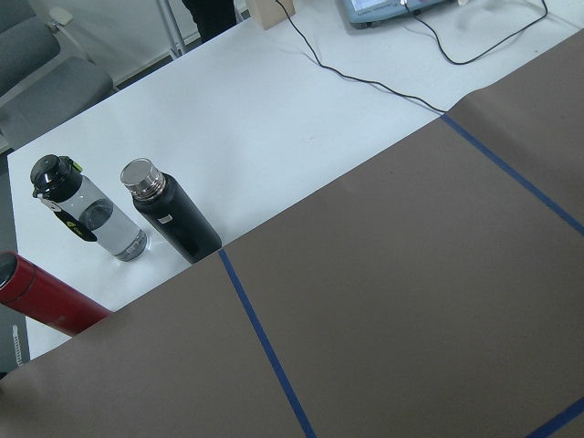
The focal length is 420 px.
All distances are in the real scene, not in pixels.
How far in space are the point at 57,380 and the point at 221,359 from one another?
0.791ft

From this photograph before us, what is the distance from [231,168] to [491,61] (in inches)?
22.13

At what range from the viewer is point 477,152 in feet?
2.01

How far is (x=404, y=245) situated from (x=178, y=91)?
0.73m

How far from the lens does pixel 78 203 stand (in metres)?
0.66

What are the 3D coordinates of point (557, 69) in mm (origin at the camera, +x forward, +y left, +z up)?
(654, -410, 235)

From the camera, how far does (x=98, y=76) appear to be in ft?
5.69

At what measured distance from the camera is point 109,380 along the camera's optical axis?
0.56 metres

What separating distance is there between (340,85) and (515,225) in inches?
20.16

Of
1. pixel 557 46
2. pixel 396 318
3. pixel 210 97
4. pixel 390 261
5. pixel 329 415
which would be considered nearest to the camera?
pixel 329 415

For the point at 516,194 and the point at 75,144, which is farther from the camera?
the point at 75,144

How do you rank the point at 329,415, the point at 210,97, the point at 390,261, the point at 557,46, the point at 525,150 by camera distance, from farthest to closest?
the point at 210,97 → the point at 557,46 → the point at 525,150 → the point at 390,261 → the point at 329,415

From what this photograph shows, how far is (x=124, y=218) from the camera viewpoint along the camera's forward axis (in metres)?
0.75

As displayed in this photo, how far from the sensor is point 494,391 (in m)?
0.45

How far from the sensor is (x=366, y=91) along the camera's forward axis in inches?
34.79

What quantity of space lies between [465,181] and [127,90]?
88.3 cm

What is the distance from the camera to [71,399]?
564mm

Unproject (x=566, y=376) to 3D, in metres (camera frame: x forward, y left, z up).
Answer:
(0.439, -0.284, -0.161)

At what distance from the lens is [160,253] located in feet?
2.58

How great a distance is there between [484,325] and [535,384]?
0.07 m

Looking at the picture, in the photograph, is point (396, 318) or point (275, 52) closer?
point (396, 318)

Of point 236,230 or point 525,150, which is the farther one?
point 236,230

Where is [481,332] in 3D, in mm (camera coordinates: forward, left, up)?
(482, -215, -126)
